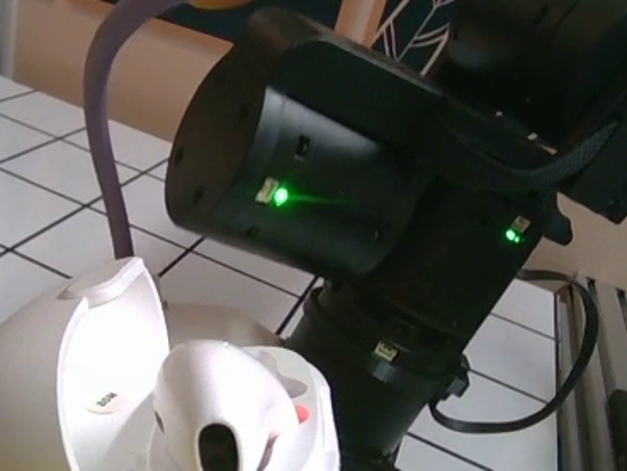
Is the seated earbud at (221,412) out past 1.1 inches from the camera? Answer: Yes.
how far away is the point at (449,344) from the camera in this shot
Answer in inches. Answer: 9.5
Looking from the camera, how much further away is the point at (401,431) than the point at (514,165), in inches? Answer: 1.8
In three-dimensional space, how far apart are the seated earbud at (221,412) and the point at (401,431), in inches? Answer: 8.0
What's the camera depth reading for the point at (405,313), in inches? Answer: 9.1
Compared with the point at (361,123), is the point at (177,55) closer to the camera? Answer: No.
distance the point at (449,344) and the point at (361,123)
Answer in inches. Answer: 3.5
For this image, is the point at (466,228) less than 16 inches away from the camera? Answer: Yes.
